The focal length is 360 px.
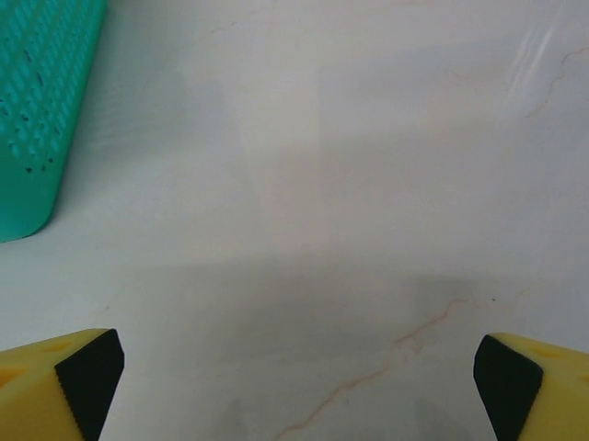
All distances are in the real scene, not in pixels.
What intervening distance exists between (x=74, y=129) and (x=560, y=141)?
11.05 inches

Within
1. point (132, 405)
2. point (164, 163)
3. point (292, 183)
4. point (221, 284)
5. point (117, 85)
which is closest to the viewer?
point (132, 405)

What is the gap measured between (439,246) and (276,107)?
5.17 inches

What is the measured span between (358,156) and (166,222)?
108 millimetres

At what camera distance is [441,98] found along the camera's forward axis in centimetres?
21.6

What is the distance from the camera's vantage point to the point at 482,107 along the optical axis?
0.207 m

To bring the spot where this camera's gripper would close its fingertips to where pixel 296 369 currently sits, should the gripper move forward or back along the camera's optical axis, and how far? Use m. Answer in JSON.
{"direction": "forward", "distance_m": 0.046}

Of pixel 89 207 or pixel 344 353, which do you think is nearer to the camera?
pixel 344 353

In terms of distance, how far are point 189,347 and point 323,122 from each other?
0.470ft

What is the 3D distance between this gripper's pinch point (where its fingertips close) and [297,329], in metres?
0.056

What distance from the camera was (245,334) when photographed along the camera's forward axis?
0.150m

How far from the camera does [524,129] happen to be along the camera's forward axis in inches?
7.66

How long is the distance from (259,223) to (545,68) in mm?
200

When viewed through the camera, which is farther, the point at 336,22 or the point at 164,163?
the point at 336,22

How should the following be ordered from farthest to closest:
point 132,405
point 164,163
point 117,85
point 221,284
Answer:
point 117,85 > point 164,163 > point 221,284 > point 132,405

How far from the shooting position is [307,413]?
131mm

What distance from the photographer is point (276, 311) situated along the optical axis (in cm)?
15.4

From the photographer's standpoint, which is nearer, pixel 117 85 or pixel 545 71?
pixel 545 71

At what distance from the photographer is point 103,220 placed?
0.635 feet

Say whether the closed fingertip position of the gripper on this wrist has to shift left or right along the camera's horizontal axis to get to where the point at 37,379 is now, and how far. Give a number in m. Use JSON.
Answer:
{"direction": "left", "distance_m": 0.049}

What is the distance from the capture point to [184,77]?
259mm

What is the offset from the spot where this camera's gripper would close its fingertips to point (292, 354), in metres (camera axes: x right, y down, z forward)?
(-0.002, 0.020, 0.050)

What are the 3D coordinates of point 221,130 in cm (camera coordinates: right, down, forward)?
(-4.4, -5.6, 22.3)

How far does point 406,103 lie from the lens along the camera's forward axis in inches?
8.53

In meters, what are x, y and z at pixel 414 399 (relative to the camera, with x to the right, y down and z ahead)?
(0.044, 0.065, 0.130)

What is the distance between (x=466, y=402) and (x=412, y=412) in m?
0.019

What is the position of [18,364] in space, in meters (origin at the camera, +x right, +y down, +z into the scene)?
(-0.055, 0.029, 0.072)
